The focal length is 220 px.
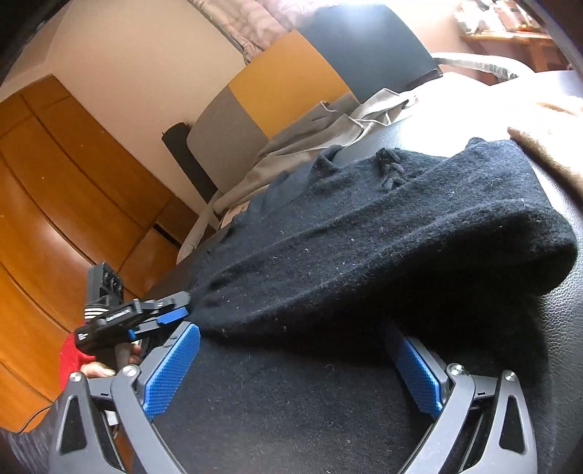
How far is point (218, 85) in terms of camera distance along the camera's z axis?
32.62 inches

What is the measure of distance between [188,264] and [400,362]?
0.516m

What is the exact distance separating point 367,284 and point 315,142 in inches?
26.10

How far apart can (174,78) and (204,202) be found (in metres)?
0.808

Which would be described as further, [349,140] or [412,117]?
[349,140]

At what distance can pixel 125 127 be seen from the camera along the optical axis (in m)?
0.940

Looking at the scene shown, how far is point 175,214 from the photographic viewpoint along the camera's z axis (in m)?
1.266

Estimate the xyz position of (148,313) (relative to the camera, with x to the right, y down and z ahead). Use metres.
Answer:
(-0.186, 0.079, 0.244)

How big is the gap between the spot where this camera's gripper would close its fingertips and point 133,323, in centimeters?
22.6

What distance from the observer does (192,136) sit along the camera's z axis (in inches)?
35.79

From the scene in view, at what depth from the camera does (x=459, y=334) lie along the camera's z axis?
0.278 feet

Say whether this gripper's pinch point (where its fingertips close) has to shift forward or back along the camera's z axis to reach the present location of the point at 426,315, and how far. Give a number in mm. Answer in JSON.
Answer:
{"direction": "back", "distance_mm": 27}

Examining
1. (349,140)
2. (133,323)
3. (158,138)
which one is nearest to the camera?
(133,323)

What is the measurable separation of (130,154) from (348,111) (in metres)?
1.314

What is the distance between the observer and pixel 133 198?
1052 mm

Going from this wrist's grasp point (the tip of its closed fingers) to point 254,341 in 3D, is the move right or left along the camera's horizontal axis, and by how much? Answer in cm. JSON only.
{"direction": "left", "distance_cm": 3.0}

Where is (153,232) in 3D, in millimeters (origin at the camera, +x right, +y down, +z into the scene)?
(-787, -124, 1118)

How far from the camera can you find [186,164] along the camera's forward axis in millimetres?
1022

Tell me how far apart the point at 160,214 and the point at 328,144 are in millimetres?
1077

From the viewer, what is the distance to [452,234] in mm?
78

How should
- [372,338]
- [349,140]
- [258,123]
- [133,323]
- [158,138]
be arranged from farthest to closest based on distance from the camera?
[158,138] → [258,123] → [349,140] → [133,323] → [372,338]

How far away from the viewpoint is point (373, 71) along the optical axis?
531mm

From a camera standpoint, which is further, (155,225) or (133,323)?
(155,225)

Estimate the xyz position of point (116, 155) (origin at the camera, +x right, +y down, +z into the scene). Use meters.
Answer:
(-1.085, -0.607, 0.978)

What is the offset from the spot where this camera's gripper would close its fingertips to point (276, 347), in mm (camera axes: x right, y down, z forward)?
(-11, 33, 26)

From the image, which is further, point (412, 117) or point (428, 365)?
point (412, 117)

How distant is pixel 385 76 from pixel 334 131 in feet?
0.969
